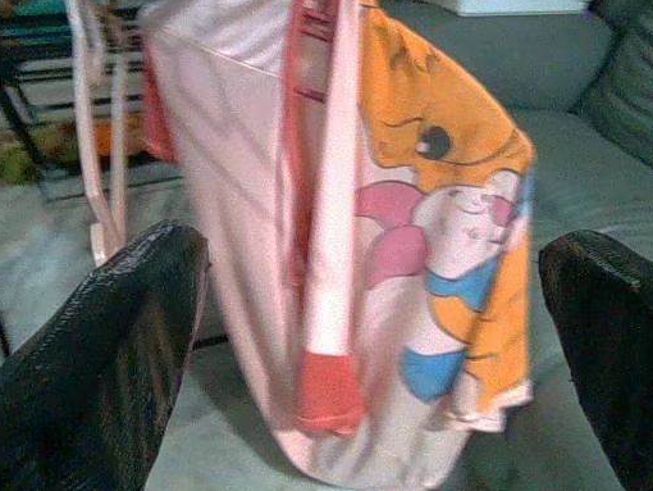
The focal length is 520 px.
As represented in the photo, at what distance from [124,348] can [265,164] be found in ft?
1.324

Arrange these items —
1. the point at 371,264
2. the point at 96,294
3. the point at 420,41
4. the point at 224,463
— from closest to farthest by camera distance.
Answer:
the point at 96,294 < the point at 420,41 < the point at 371,264 < the point at 224,463

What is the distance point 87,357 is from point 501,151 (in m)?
0.381

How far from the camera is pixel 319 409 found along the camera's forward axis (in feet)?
1.812

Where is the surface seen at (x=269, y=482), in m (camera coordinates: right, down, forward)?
(-0.093, 0.386, 0.873)

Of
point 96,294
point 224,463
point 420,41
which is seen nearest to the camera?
point 96,294

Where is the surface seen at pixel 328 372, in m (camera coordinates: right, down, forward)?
(0.002, 0.126, 0.529)

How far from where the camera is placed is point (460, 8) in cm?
97.5

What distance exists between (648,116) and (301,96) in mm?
785

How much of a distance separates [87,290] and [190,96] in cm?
42.5

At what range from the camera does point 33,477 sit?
0.056m

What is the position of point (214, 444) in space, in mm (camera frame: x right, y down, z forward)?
(-193, 342, 920)

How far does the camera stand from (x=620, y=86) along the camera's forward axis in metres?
0.975

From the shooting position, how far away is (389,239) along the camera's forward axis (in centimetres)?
46.2

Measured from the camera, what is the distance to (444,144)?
40.6cm

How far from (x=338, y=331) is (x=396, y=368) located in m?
0.070

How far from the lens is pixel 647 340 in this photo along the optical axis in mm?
71

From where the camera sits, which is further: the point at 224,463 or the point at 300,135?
the point at 224,463

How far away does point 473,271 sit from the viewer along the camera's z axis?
45.1 centimetres

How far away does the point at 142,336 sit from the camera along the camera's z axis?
7.2cm

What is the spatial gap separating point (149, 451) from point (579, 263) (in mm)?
74

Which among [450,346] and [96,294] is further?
[450,346]

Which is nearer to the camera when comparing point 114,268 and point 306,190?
point 114,268
